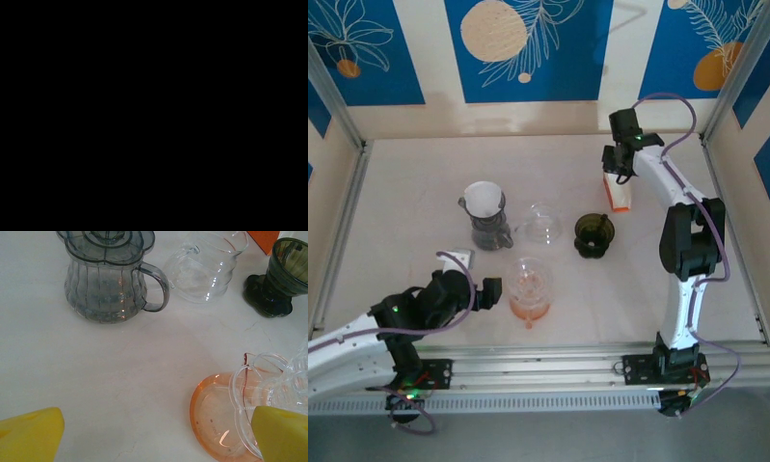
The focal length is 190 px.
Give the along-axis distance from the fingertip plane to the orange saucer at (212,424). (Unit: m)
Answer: 0.096
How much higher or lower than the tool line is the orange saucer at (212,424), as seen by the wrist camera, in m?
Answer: down 0.112
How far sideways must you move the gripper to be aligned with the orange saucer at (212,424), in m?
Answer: right 0.068
